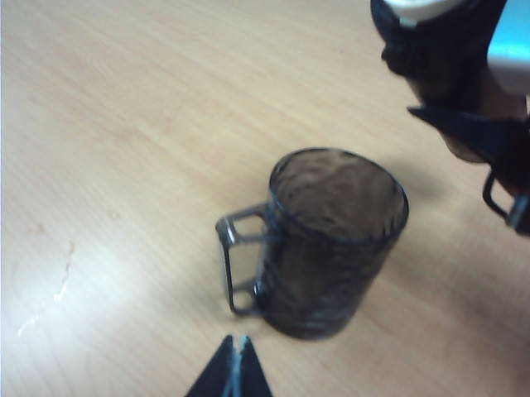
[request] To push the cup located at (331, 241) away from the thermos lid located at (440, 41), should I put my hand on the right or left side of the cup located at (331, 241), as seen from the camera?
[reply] Right.
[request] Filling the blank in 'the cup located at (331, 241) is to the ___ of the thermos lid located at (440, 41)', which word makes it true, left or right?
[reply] Left.
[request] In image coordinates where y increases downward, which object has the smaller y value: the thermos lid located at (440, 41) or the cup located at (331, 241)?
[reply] The thermos lid.
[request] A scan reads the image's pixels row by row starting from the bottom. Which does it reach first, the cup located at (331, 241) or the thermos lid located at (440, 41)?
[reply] The cup.
